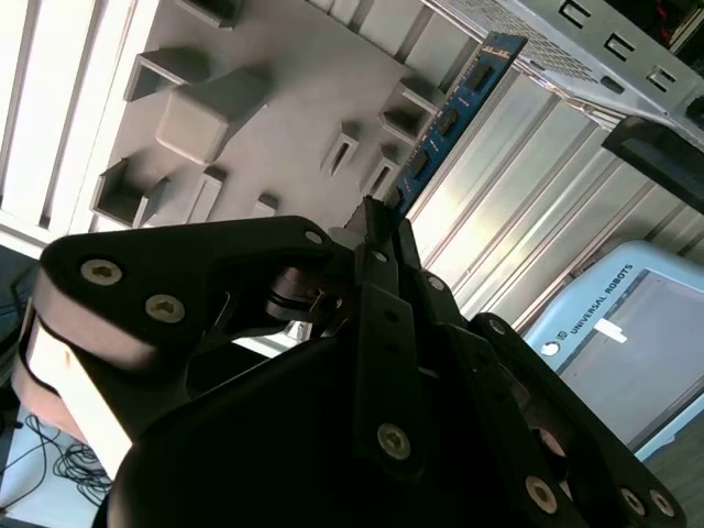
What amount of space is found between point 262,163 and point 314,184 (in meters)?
0.044

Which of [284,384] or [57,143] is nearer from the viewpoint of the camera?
[284,384]

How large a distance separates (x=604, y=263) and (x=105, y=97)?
42.3 cm

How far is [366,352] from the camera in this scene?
8.3 centimetres

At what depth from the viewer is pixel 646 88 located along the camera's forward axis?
0.166 m

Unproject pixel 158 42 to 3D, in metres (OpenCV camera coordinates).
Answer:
(-0.137, -0.156, 0.308)

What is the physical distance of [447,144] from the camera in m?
0.148

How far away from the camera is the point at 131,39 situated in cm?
30.9

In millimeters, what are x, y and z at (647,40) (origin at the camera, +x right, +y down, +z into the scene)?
(109, -81, 159)

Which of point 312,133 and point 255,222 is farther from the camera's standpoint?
point 312,133

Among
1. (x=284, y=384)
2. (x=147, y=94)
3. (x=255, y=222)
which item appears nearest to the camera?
(x=284, y=384)

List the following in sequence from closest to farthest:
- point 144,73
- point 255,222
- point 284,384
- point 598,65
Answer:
point 284,384
point 255,222
point 598,65
point 144,73

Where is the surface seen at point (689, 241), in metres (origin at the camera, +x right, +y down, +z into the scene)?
(0.305, -0.017, 0.388)

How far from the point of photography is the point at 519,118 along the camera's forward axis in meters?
0.336

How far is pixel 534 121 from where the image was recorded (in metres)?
0.338

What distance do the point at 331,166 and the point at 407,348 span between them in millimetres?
273

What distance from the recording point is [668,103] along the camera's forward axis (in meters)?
0.169

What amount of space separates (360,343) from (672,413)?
21.50 inches

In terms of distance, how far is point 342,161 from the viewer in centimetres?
32.8

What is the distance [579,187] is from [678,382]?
10.01 inches

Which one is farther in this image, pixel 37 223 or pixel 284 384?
pixel 37 223

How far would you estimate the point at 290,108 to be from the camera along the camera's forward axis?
0.329 meters

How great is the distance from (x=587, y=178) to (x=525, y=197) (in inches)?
2.06
